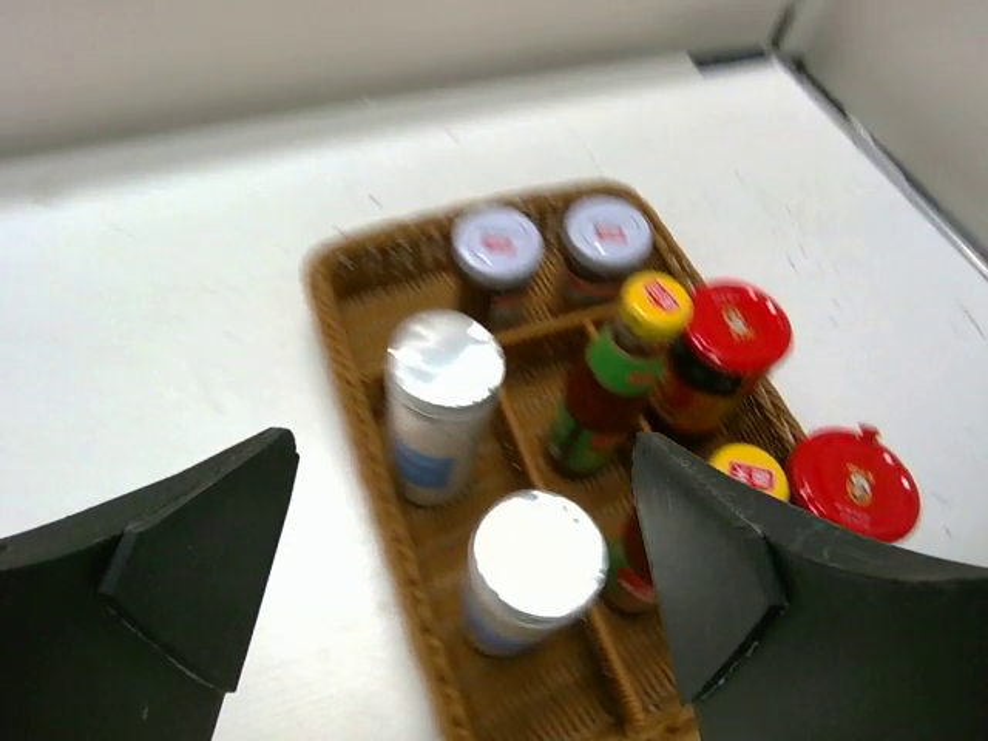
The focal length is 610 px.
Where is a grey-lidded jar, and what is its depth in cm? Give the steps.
Pixel: (609, 243)
Edge pixels: (607, 196), (607, 300)
Size in pixels = 300 - 196 = 104 px
True size ≈ 7.9 cm
Depth = focal length × true size / size in pixels = 610 × 7.9 / 104 = 46.3 cm
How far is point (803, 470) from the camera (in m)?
0.316
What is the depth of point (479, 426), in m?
0.332
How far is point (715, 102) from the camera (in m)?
0.707
